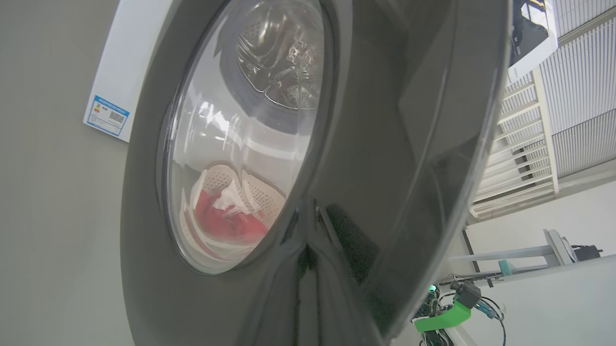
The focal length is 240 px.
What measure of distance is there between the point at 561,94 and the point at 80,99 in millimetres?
2253

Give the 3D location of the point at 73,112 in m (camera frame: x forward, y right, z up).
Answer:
(0.523, -0.529, 0.138)

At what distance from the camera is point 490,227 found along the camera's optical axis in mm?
2197

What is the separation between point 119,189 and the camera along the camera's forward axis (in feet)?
1.780

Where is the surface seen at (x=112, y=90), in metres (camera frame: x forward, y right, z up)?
(0.469, -0.389, 0.164)

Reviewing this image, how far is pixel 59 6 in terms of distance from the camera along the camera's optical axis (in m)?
0.562

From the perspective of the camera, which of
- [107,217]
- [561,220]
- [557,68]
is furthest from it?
[561,220]

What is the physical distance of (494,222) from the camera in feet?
7.170

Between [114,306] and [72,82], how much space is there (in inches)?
20.22

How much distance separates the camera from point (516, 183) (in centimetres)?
200.1

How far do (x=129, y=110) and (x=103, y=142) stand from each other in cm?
12.1

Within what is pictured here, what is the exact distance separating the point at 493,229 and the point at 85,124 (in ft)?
9.364

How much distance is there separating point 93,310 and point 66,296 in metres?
0.053

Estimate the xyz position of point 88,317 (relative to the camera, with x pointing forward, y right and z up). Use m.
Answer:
(0.422, -0.418, -0.275)

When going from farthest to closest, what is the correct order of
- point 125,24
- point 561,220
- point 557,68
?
point 561,220 → point 557,68 → point 125,24

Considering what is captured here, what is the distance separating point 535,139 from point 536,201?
74.5cm

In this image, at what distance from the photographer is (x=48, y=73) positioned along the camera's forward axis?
19.93 inches

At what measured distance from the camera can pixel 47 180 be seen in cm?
45.2

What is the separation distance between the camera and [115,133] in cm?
56.6

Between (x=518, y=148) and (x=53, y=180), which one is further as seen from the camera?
(x=518, y=148)

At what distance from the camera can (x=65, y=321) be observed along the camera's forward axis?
0.397 meters

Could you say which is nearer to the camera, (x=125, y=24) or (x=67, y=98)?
(x=125, y=24)

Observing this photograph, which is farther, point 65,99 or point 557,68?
point 557,68
